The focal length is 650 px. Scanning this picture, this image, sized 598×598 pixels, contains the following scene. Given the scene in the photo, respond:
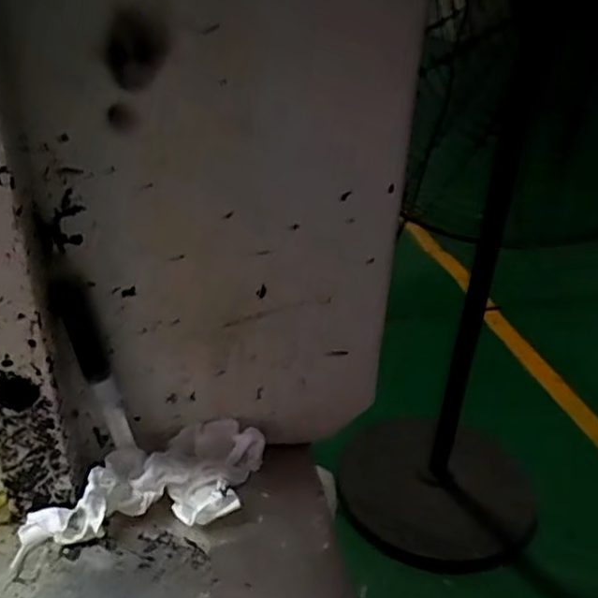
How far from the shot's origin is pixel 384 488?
4.071 ft

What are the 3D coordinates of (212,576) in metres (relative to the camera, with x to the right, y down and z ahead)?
(-0.048, 0.155, 0.354)

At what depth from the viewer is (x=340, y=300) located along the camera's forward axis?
1.287 ft

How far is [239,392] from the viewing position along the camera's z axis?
0.414 meters

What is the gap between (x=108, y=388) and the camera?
37.1 centimetres

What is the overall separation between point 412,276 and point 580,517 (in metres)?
0.825

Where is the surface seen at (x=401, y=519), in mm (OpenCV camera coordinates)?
(193, 415, 1207)

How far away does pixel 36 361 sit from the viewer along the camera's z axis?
327mm

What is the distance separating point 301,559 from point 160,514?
0.292ft

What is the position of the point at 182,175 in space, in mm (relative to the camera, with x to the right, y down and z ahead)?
(-59, -62, 331)

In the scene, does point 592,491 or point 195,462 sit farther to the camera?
point 592,491

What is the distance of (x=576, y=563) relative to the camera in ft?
3.981

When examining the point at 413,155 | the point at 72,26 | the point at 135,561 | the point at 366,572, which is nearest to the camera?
the point at 72,26

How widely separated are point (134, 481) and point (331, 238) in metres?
0.185

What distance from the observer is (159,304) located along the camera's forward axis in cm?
36.9

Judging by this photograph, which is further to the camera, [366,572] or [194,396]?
[366,572]

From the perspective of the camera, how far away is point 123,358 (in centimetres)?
38.4

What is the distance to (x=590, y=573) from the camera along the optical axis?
47.24 inches

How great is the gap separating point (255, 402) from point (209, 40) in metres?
0.220

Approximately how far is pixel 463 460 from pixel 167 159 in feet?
3.673

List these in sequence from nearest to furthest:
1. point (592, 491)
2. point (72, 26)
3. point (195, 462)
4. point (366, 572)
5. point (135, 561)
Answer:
point (72, 26)
point (135, 561)
point (195, 462)
point (366, 572)
point (592, 491)

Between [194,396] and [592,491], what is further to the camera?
[592,491]

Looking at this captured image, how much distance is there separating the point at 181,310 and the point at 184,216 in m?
0.059
